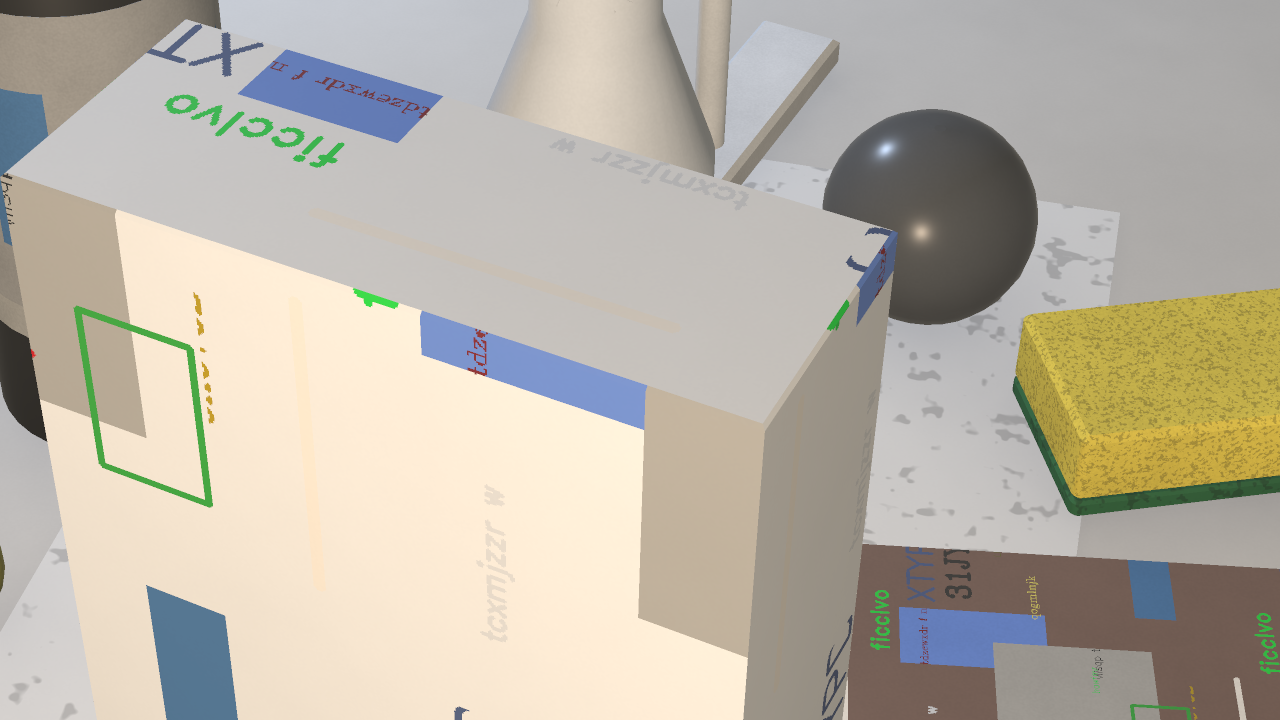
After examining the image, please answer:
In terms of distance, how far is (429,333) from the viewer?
17.29 inches

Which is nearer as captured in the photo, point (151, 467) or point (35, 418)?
point (151, 467)

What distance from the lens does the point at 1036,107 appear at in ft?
2.859

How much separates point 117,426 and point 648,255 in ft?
0.396

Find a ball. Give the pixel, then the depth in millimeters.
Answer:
(940, 210), 729 millimeters

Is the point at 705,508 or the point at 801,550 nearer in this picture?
the point at 705,508

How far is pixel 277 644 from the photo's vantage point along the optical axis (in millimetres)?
517

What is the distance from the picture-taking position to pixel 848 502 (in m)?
0.489

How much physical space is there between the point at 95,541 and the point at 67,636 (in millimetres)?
150

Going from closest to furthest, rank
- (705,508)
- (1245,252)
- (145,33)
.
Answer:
(705,508) < (145,33) < (1245,252)

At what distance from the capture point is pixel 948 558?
2.130ft

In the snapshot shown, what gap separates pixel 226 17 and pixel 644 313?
50.4 cm

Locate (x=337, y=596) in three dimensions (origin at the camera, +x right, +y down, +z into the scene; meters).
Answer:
(-0.061, 0.048, 0.497)

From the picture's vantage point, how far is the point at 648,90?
0.576 m

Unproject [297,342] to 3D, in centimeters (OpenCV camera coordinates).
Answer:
(-6.4, -0.3, 45.7)

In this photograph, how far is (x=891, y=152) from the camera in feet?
2.420

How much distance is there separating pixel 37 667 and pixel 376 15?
1.094 ft

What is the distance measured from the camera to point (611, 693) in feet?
1.563
